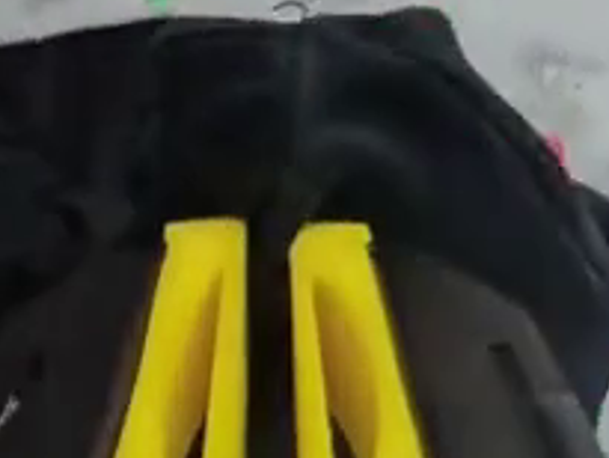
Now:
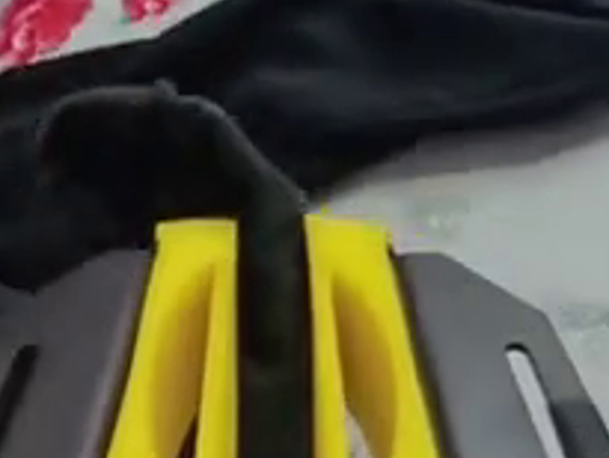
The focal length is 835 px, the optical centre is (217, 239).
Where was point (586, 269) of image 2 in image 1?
out of view
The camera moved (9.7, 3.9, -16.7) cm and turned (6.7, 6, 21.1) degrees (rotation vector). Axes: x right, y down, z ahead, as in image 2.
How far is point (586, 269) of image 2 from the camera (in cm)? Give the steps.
Match in image 1: out of view, so can't triangulate
Estimated depth ≈ 46.9 cm
